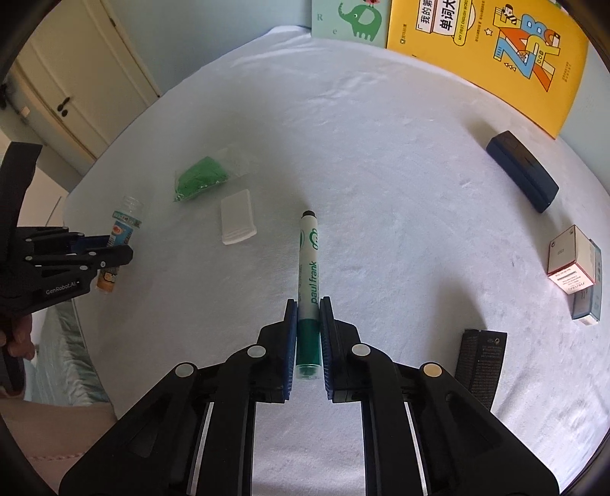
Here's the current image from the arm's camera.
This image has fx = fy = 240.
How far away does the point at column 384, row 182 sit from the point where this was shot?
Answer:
~18 cm
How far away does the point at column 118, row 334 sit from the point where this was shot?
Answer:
~16 cm
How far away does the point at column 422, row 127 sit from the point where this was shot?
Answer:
~20 cm
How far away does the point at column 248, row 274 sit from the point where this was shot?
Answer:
~17 cm
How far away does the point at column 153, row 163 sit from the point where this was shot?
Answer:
~25 cm
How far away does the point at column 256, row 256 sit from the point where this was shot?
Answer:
~17 cm
